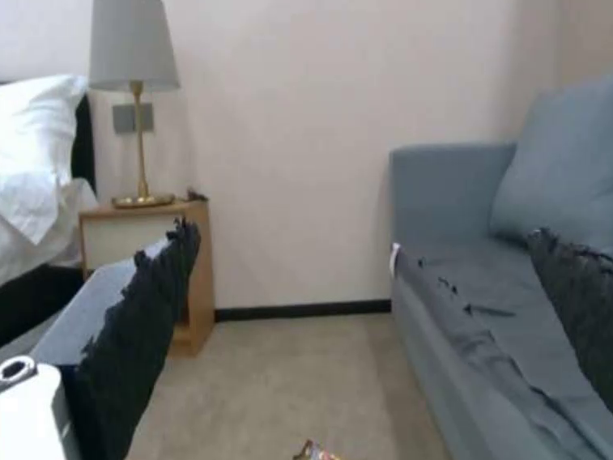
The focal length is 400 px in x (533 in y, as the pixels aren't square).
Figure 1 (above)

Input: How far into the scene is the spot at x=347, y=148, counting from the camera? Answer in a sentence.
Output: Its depth is about 1.77 m.
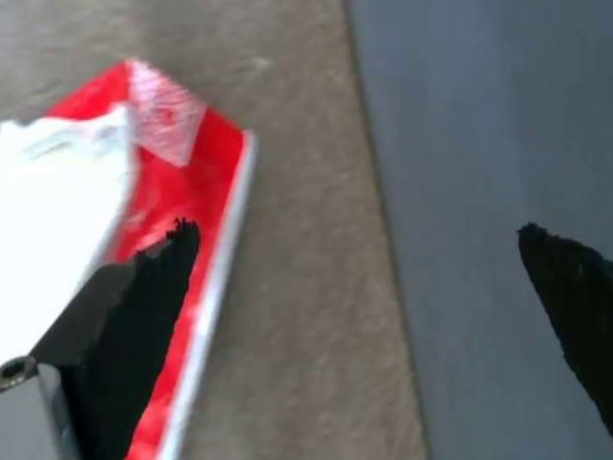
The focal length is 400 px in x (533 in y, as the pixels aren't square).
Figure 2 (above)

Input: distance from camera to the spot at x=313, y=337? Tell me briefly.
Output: Roughly 0.23 m from the viewpoint.
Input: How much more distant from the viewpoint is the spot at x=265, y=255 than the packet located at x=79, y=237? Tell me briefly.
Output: 0.07 m behind.
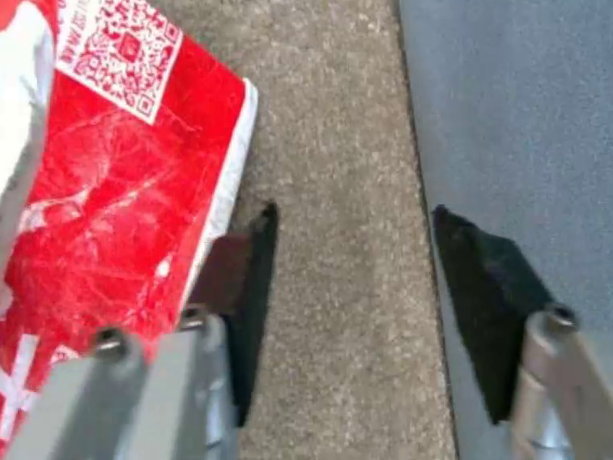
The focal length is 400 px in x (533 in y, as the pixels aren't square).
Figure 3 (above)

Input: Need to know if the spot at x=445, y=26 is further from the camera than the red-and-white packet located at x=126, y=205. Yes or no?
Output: Yes
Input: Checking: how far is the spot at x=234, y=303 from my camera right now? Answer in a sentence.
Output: The spot at x=234, y=303 sits about 0.09 m away.
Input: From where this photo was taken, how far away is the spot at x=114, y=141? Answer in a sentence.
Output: That's 0.13 m.
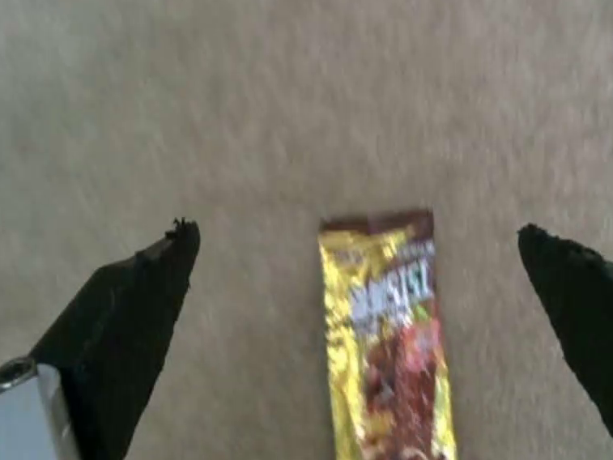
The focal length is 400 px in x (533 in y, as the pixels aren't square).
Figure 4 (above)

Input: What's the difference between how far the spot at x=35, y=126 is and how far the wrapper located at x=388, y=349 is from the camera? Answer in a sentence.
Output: The spot at x=35, y=126 sits 0.04 m further back.
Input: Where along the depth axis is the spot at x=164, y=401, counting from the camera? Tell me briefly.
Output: Close to 0.23 m.
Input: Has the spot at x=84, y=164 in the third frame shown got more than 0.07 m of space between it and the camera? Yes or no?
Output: Yes
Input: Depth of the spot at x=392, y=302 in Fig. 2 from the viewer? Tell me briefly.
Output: About 0.26 m from the camera.
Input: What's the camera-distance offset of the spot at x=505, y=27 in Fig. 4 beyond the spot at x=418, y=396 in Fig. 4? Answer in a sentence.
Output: I'd say 0.07 m.
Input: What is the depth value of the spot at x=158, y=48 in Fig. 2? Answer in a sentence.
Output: It's roughly 0.21 m from the lens.
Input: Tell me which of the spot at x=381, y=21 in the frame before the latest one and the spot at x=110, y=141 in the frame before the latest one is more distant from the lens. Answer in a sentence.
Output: That would be the spot at x=381, y=21 in the frame before the latest one.
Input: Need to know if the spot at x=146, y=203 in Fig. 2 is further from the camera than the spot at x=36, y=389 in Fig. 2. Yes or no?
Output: Yes
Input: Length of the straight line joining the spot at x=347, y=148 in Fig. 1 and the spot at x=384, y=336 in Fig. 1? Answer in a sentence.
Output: I get 0.64 m.
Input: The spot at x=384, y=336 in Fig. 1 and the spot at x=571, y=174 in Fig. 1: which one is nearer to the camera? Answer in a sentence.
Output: The nearer one is the spot at x=571, y=174 in Fig. 1.
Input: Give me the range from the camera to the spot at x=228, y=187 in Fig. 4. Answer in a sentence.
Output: It's roughly 0.26 m from the lens.
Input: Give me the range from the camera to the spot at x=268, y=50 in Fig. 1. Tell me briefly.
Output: Roughly 1.74 m.
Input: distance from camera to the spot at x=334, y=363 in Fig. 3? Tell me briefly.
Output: Estimated at 0.18 m.
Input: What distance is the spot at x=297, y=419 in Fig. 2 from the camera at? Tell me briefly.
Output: Maybe 0.22 m.
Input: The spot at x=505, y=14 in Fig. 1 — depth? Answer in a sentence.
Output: It's roughly 1.69 m from the lens.
